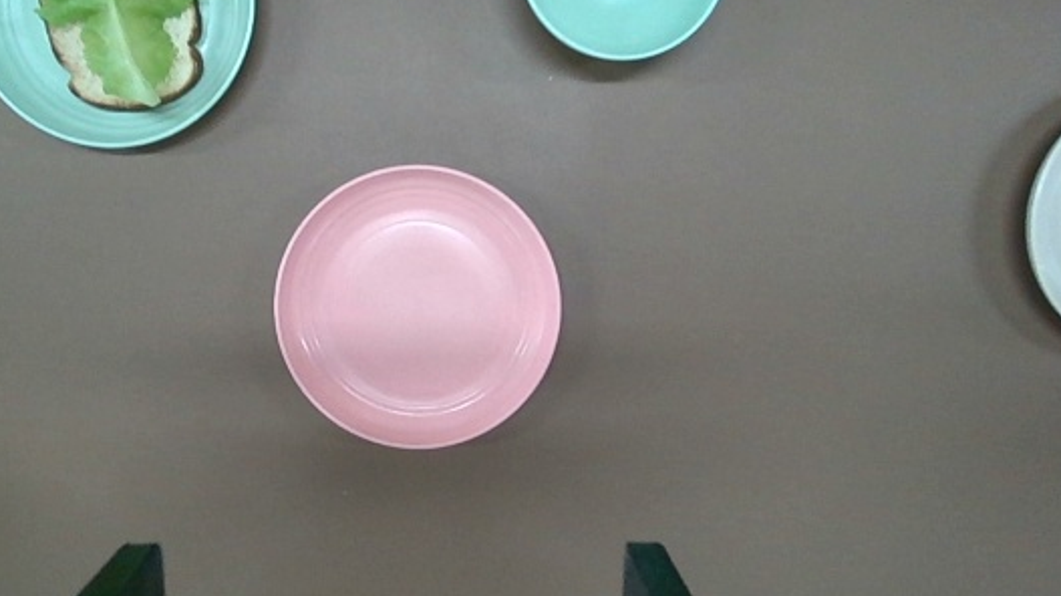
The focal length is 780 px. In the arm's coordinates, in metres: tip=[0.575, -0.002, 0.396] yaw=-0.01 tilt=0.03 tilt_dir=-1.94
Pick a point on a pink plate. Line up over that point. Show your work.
Pink plate: pixel (419, 286)
Where the gripper would land: (437, 287)
Error right in the picture ≈ -0.013 m
Error up in the picture ≈ 0.001 m
Picture right, in the arm's axes = (cos(yaw), sin(yaw)) = (cos(-0.01), sin(-0.01)) = (1.000, -0.010)
Picture up, in the arm's axes = (-sin(yaw), cos(yaw)) = (0.010, 1.000)
Move = error right × picture right + error up × picture up = -0.013 × (1.000, -0.010) + 0.001 × (0.010, 1.000) = (-0.013, 0.001) m
Goal = tip + move = (0.575, -0.002) + (-0.013, 0.001) = (0.562, -0.001) m
Length of the move = √((-0.013)² + 0.001²) = 0.013 m
Already lined up (within 0.02 m)? 0.013 < 0.02, so yes
